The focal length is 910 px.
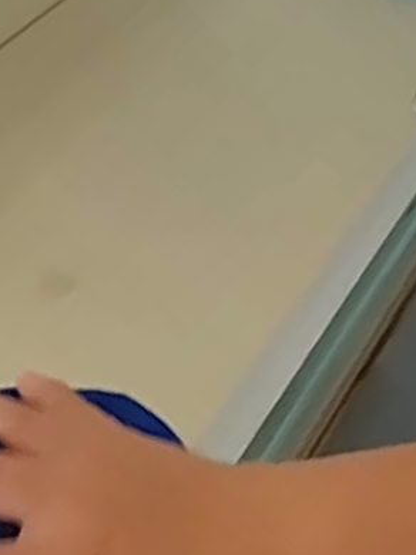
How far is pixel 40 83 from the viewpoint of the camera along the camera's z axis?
1011 millimetres

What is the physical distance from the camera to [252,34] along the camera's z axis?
109.4 cm

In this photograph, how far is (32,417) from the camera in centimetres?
35.7

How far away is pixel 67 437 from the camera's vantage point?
0.35m

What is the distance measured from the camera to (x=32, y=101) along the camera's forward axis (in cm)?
101.5

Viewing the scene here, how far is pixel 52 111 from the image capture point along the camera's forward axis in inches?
40.40

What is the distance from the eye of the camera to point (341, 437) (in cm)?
152.0

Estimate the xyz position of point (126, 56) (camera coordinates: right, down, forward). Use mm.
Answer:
(-95, -256, 1038)

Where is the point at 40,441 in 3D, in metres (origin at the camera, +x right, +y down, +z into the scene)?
(-0.065, 0.063, 0.349)

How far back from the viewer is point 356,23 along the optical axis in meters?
1.13

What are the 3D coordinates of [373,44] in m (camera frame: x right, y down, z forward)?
(0.200, -0.285, 1.129)

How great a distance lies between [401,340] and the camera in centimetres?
155.4
